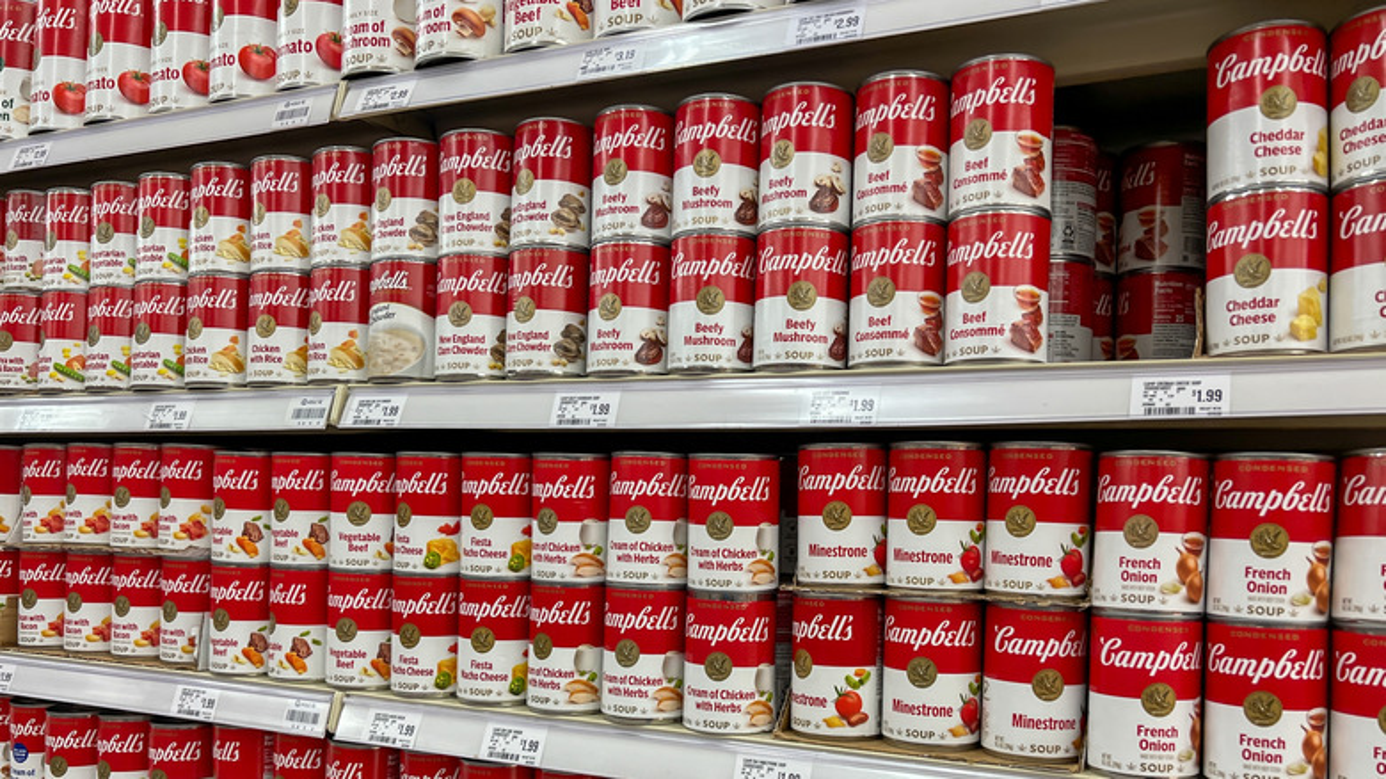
Query: How broad is the campbell's soup can @ <1267, 107>? Tell me briefly.
Result: My estimate is 2.8 inches.
Query: Depth of the shelf price tag @ <1180, 395> from the viewer? Tell me briefly.
Result: Somewhere near 38.4 inches.
Query: How far does the campbell's soup can @ <1267, 107> lie from the point of view of this shot? Tell me briefly.
Result: Maybe 38.7 inches.
Query: How long is the shelf price tag @ <1180, 395>, measured along its longest visible side? Tell me briefly.
Result: Best guess, 2.4 inches.
